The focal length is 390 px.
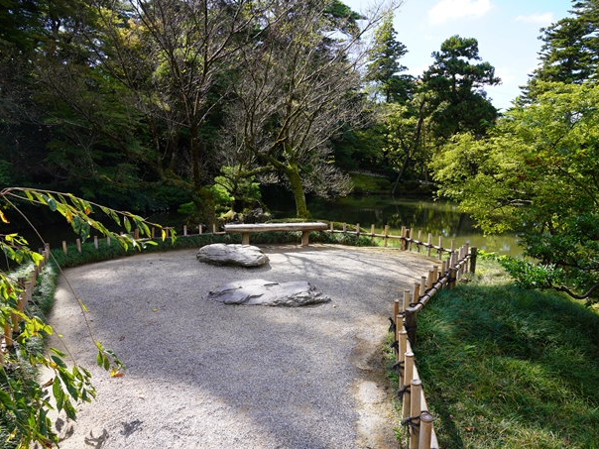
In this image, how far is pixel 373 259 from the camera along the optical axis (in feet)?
31.7

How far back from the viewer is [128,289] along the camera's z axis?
271 inches

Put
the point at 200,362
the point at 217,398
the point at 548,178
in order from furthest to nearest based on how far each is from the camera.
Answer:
1. the point at 548,178
2. the point at 200,362
3. the point at 217,398

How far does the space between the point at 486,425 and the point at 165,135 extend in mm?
15906

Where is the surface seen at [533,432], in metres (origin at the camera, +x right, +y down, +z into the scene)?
(2.03, 1.81, 3.47)

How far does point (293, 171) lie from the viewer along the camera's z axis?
12732 millimetres

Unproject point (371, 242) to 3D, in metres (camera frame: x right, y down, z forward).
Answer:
(2.13, 0.53, 11.74)

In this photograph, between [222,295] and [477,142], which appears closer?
[222,295]

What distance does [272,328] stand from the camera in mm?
5326

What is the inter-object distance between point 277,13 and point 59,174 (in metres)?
10.1

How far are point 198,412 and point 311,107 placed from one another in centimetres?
1039

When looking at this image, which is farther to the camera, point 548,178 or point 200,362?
point 548,178

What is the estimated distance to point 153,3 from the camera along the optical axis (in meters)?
8.60

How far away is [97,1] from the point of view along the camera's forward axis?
955 cm

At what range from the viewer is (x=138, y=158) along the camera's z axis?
454 inches

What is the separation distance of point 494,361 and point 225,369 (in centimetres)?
301

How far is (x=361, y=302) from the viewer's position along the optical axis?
641 centimetres

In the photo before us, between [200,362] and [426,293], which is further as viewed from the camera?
[426,293]

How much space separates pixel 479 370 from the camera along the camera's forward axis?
4.30m

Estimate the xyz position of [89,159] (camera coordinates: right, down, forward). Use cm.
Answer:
(-662, -207, 1232)

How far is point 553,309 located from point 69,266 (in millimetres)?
9252

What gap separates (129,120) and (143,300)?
7474mm

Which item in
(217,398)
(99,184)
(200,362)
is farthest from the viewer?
(99,184)
